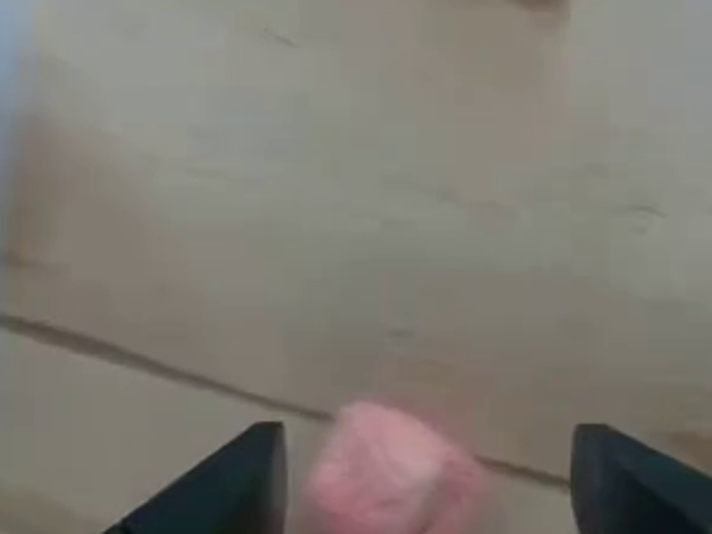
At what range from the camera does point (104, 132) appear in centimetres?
15.1

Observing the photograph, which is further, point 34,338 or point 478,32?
point 34,338

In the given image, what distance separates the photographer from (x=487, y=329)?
135 mm

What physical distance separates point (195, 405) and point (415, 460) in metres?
0.047

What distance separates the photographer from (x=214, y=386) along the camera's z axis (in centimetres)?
14.9

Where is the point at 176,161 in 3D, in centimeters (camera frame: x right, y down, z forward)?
(-3.3, -1.9, 14.7)

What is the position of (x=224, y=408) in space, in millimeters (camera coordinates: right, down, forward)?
(-25, 27, 148)

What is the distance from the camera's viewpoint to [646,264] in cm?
12.8

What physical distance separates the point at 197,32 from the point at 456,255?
2.43 inches

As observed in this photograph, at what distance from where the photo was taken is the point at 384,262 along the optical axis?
0.139m

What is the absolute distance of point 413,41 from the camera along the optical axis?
0.135 m

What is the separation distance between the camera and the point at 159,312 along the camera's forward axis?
15.0 centimetres

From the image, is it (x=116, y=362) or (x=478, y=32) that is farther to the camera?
(x=116, y=362)

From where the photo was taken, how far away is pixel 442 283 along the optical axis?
0.448 ft

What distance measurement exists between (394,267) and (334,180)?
0.019 meters

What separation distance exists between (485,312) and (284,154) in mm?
46

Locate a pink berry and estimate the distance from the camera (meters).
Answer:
(391, 492), 0.126 meters

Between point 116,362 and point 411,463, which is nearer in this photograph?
point 411,463
